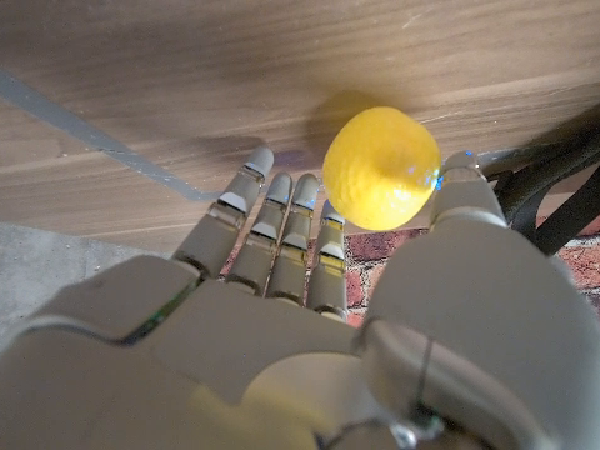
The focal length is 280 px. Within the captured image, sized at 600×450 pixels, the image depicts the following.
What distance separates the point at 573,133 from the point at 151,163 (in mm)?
288

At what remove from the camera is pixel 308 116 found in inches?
6.11

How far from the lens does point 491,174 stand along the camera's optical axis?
0.804 feet

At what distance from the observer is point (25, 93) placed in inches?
5.14

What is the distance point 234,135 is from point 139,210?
177mm

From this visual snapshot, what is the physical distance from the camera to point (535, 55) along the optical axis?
12.0cm

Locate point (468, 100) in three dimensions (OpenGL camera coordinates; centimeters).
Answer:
(9.0, 6.1, -14.7)

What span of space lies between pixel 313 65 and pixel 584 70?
0.427 feet

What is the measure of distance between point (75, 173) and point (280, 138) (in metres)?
0.152

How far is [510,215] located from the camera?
21.9 cm

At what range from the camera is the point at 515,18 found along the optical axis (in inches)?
4.03

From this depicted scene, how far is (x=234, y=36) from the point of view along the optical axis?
107 millimetres

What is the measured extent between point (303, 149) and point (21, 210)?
0.278 meters

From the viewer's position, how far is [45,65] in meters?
0.116

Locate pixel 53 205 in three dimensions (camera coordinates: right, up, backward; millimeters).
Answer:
(-225, 16, -264)

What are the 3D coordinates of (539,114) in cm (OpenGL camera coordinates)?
(14.3, 6.1, -16.2)

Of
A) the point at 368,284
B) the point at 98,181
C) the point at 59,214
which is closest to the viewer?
the point at 98,181

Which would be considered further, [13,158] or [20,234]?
[20,234]

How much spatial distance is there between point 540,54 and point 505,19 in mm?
33

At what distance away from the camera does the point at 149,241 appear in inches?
16.74

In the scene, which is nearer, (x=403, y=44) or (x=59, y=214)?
(x=403, y=44)

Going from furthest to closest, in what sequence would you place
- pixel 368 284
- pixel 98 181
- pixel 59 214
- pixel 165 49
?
pixel 368 284 → pixel 59 214 → pixel 98 181 → pixel 165 49

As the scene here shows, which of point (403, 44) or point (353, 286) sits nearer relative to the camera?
point (403, 44)
